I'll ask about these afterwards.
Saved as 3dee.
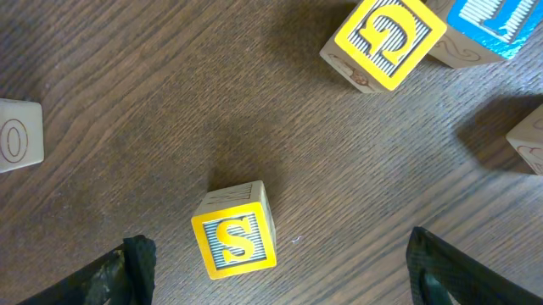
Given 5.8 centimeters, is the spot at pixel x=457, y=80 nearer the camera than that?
No
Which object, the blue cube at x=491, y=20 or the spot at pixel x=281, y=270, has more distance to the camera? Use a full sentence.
For the blue cube at x=491, y=20 versus the spot at pixel x=281, y=270, the deeper object is the spot at pixel x=281, y=270.
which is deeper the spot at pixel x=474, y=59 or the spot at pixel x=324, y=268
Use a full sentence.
Given the spot at pixel x=474, y=59 and the spot at pixel x=324, y=268, the farther one from the lens is the spot at pixel x=324, y=268.
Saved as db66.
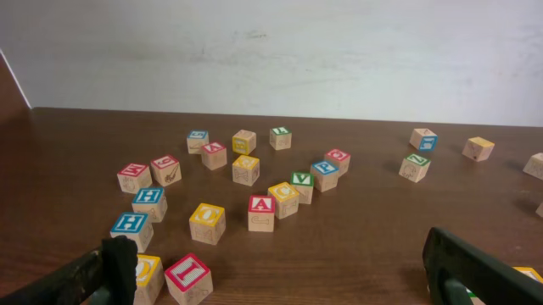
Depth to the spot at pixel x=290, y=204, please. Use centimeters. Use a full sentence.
The spot at pixel x=290, y=204 lies at roughly 34.0 centimeters from the camera.
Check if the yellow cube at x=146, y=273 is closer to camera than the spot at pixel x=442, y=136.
Yes
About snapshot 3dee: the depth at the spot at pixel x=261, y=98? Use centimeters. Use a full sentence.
The spot at pixel x=261, y=98 sits 13.4 centimeters from the camera.
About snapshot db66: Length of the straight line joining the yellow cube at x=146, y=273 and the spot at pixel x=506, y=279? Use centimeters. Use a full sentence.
From the yellow cube at x=146, y=273 to the spot at pixel x=506, y=279 it is 25.1 centimeters.
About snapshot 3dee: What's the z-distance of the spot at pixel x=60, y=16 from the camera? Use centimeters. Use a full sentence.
The spot at pixel x=60, y=16 is at a depth of 12.8 centimeters.
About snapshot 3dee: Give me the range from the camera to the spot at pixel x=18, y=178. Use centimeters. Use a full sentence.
In camera coordinates, the spot at pixel x=18, y=178 has a depth of 14.2 centimeters.
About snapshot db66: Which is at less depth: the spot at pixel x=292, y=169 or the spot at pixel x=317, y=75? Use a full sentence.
Comparing how far the spot at pixel x=292, y=169 and the spot at pixel x=317, y=75 are from the camera, the nearer is the spot at pixel x=292, y=169.
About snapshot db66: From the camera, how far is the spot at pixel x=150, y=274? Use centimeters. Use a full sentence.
From the look of it, the spot at pixel x=150, y=274 is 23.7 centimeters from the camera.
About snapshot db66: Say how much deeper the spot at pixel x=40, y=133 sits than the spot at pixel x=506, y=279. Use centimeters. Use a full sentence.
Along the optical axis, the spot at pixel x=40, y=133 is offset behind the spot at pixel x=506, y=279 by 45.2 centimeters.
